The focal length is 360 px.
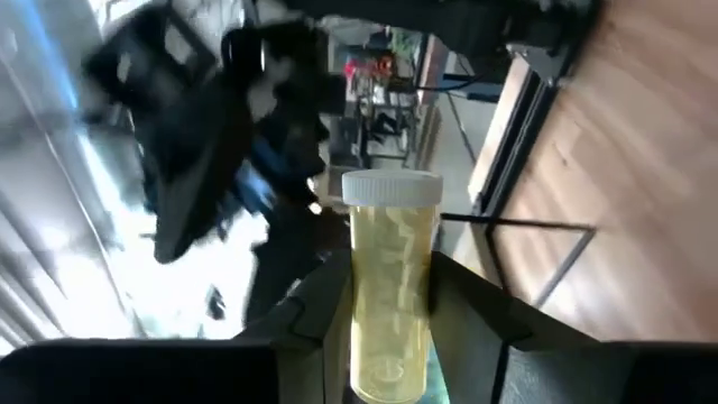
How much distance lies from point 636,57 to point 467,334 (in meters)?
0.428

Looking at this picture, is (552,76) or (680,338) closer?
(680,338)

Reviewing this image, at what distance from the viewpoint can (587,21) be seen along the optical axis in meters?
0.432

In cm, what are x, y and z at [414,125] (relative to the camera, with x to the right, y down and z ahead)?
(79.6, -119.4, 544.4)

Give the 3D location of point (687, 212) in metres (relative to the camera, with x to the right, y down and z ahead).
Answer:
(0.269, 0.006, 0.296)

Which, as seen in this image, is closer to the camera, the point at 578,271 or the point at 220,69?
the point at 220,69

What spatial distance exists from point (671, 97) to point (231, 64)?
370 millimetres

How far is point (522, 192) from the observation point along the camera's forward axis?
590 millimetres

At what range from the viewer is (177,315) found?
176.79 inches

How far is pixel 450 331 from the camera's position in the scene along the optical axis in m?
0.082

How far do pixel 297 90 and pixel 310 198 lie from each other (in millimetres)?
66

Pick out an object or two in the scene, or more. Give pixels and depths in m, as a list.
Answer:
- yellow medicine bottle [390,294]: 0.091 m

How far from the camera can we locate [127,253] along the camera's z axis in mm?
3913

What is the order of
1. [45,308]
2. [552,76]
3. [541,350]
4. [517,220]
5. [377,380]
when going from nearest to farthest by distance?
[541,350], [377,380], [517,220], [552,76], [45,308]

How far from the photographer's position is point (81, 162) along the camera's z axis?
129.00 inches

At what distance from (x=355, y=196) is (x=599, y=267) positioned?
0.406m

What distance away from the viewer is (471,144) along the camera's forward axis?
3.304m

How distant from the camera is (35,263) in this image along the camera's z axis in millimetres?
3506
